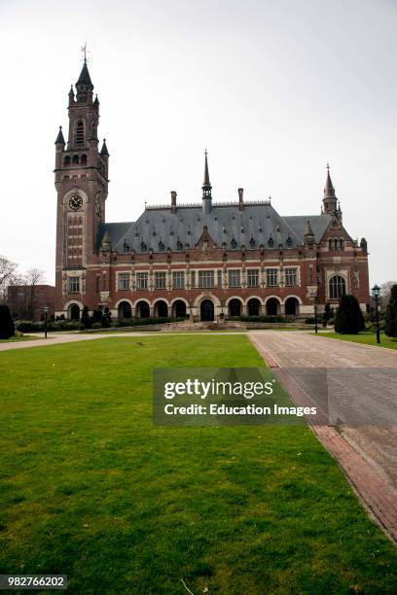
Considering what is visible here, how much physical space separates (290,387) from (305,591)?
7808mm

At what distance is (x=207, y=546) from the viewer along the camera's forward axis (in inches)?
152

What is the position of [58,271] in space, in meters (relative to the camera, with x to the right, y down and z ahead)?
(-22.64, -4.18, 69.38)

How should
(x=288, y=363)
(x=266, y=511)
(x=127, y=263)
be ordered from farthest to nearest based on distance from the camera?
(x=127, y=263) > (x=288, y=363) > (x=266, y=511)

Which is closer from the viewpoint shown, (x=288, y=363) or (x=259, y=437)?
(x=259, y=437)

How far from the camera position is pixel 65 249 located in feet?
229

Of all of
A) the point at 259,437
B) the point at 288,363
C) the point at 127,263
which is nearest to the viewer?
the point at 259,437

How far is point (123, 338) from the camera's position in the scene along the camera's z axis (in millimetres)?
34188

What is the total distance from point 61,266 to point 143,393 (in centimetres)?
6282

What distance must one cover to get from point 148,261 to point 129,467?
2497 inches

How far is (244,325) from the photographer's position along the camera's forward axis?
56.6m

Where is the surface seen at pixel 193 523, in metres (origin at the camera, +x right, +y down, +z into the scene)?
(-0.05, 2.24, 4.23)

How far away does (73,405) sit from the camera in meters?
9.17

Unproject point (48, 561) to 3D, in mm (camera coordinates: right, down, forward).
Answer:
(-1292, 2271, 3678)

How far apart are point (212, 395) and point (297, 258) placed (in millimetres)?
58948

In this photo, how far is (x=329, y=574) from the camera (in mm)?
3506

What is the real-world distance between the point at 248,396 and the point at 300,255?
5928cm

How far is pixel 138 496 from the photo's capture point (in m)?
4.81

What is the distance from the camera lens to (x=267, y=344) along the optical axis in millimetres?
25734

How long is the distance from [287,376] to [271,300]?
181ft

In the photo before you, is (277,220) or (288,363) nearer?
(288,363)

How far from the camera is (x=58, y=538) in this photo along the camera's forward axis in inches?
158

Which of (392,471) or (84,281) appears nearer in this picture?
(392,471)
